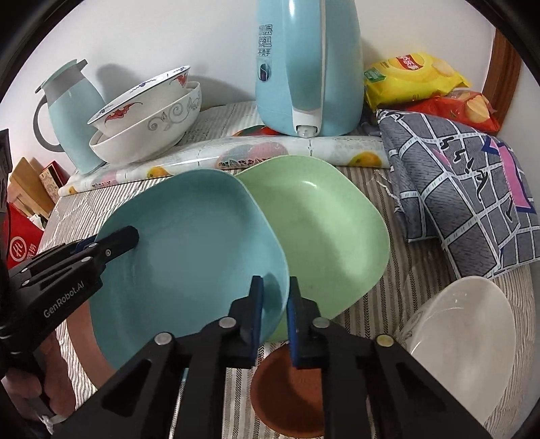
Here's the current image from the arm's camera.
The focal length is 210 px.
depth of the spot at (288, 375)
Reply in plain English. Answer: Maybe 4.5 in.
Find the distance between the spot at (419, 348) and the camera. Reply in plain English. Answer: Around 3.0 in.
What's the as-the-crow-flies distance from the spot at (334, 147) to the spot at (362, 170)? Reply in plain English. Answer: Around 1.8 in.
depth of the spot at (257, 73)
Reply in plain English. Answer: Roughly 7.9 in.
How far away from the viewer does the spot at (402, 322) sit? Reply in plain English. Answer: About 5.2 in.
